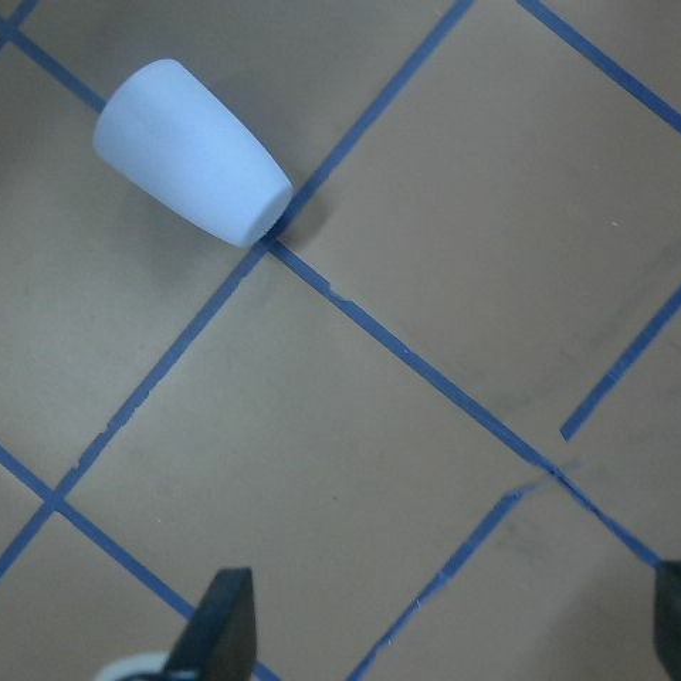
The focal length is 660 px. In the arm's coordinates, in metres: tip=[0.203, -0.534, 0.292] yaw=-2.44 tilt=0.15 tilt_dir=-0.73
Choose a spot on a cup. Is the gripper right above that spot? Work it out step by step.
Cup: at (166, 134)
Spot straight below the gripper: (432, 443)
Gap right in the image ≈ -0.152 m
Gap up in the image ≈ 0.193 m
Image right, in the arm's axes = (cos(yaw), sin(yaw)) = (cos(-2.44), sin(-2.44)) = (-0.764, -0.645)
Image up, in the arm's axes = (-sin(yaw), cos(yaw)) = (0.645, -0.764)
Move = gap right × image right + gap up × image up = -0.152 × (-0.764, -0.645) + 0.193 × (0.645, -0.764) = (0.241, -0.049) m
Target = tip + move = (0.203, -0.534) + (0.241, -0.049) = (0.444, -0.583) m
Length of the move = √(0.241² + (-0.049)²) = 0.246 m
Lined up (within 0.02 m)? 0.246 ≥ 0.02, so no
